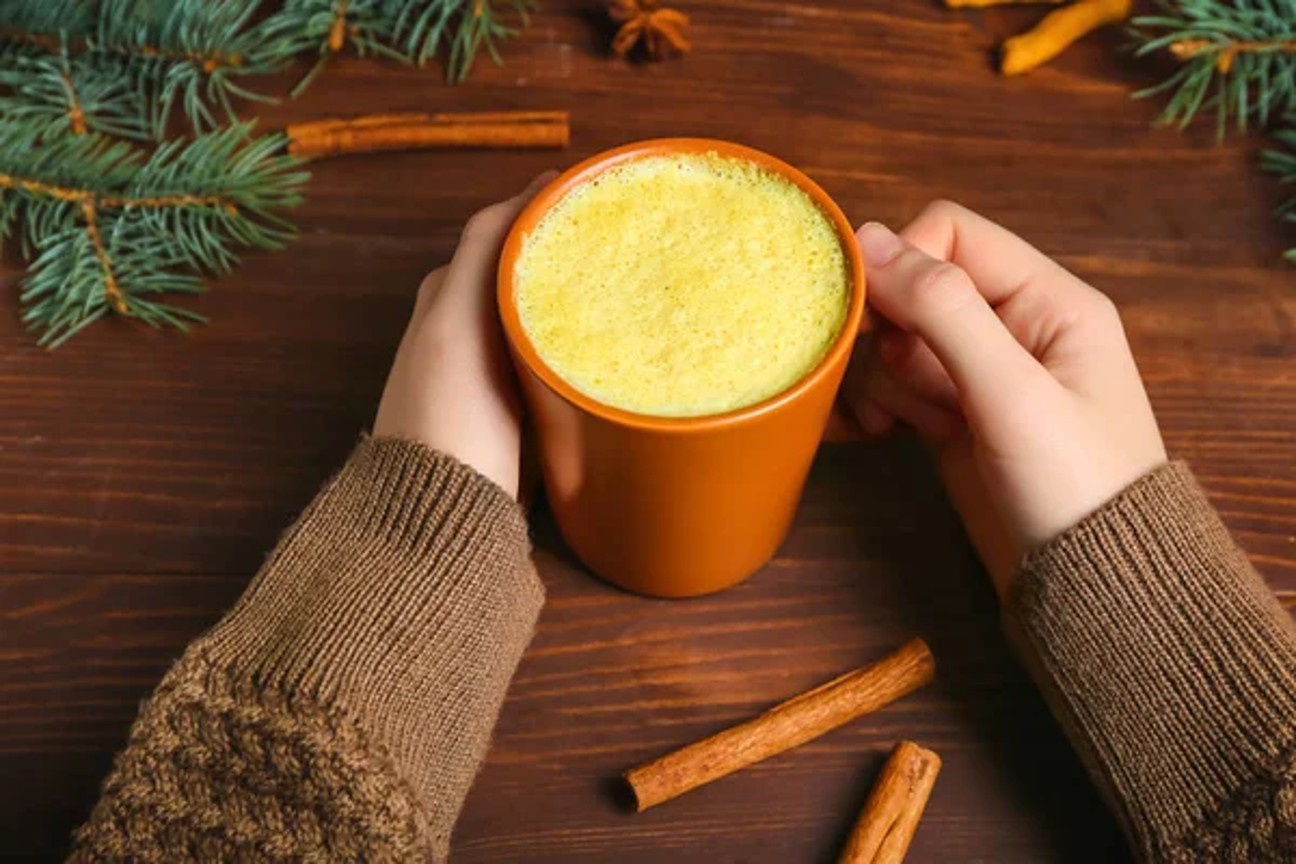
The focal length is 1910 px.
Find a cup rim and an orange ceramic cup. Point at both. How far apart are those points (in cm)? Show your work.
Cup rim: pixel (629, 156), depth ≈ 46.1 cm
Orange ceramic cup: pixel (672, 463), depth ≈ 43.2 cm
Offset across the image ≈ 7.4 cm
Depth offset = 46.1 − 43.2 = 2.9 cm
Straight-line distance = √(offset across the image² + depth offset²) = √(7.4² + 2.9²) = 7.9 cm
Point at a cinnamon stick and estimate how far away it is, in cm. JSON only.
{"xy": [783, 726], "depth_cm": 47.7}
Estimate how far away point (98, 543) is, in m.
0.508
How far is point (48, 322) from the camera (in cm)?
54.4
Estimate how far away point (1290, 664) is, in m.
0.446
